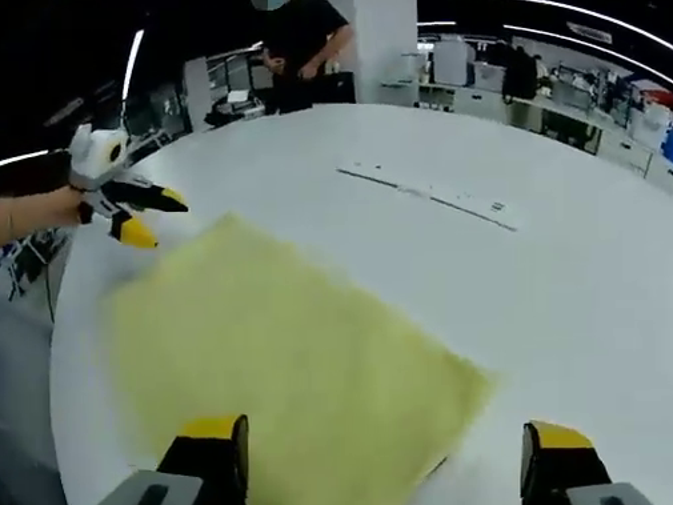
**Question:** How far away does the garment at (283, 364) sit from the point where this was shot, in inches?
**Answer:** 7.3 in.

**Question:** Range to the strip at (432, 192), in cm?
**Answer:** 36.1 cm.

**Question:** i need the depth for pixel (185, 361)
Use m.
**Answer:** 0.202 m.

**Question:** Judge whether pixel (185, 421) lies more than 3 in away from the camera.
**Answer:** Yes.

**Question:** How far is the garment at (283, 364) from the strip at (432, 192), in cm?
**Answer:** 29.0 cm.

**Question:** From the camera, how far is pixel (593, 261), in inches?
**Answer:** 8.5 in.

